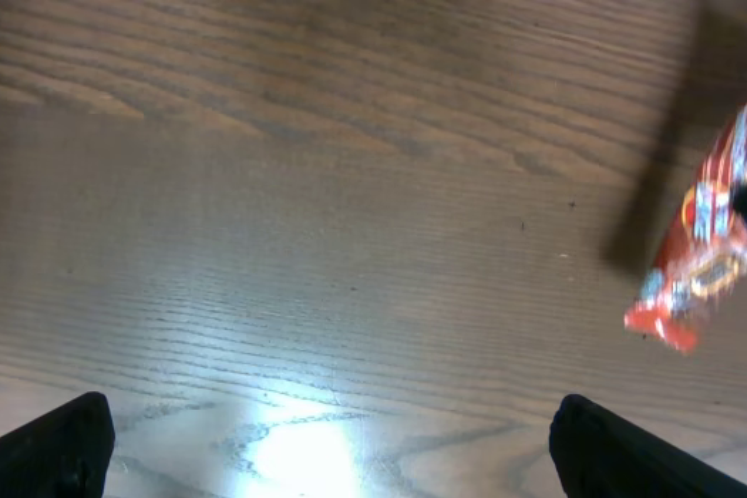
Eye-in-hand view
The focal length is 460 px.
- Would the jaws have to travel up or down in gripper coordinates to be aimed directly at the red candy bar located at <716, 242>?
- down
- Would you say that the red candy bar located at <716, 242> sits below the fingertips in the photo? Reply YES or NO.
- NO
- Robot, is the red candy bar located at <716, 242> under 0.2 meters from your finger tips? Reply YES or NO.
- NO
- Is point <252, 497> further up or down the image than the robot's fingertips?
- down
